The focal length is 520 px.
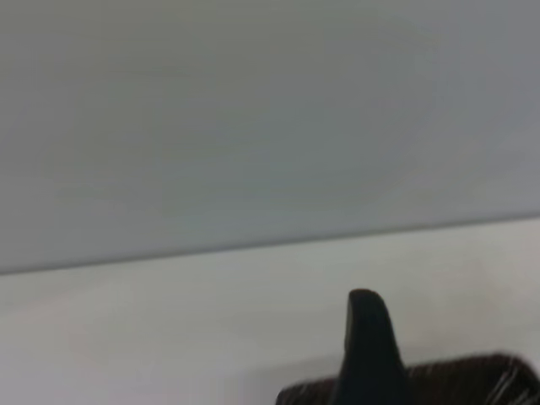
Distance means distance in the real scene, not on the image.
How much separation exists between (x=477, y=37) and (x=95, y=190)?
0.495 metres

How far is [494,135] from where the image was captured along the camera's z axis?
2.392ft

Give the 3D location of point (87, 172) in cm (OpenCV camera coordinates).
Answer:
(-23.0, -4.4, 63.4)

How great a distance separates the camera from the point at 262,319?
71.2 centimetres

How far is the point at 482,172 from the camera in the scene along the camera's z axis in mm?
783

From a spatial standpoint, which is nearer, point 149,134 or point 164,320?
point 149,134

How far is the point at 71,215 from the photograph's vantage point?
68.2 centimetres

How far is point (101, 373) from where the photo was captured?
642mm

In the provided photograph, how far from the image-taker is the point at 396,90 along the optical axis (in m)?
0.633

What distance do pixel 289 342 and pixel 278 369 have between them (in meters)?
0.042

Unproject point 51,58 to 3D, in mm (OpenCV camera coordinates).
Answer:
(-222, -149, 517)

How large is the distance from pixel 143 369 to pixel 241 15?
1.428ft

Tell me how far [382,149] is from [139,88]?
330mm

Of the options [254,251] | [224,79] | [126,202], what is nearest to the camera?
[224,79]

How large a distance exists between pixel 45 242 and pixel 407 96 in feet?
1.694

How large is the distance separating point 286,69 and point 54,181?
0.313 metres

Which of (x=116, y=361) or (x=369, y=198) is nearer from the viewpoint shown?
(x=116, y=361)

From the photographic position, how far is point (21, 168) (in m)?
0.610

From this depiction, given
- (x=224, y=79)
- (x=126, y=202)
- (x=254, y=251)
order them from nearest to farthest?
(x=224, y=79) < (x=126, y=202) < (x=254, y=251)

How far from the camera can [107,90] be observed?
55.6 cm

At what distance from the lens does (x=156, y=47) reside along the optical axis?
52.9 cm

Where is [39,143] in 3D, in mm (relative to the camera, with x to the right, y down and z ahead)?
(-267, -74, 590)

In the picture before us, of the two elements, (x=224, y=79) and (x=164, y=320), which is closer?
(x=224, y=79)
